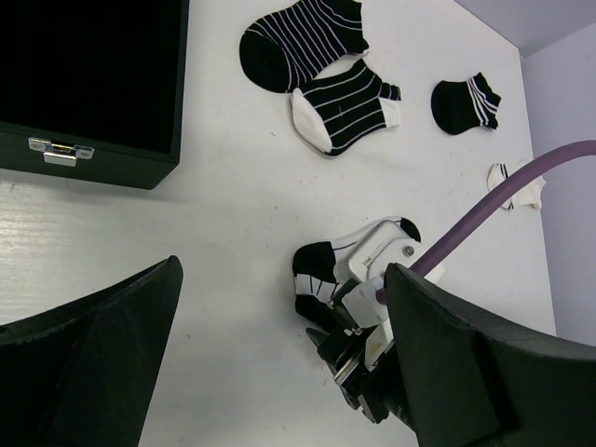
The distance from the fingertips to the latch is 16 centimeters.
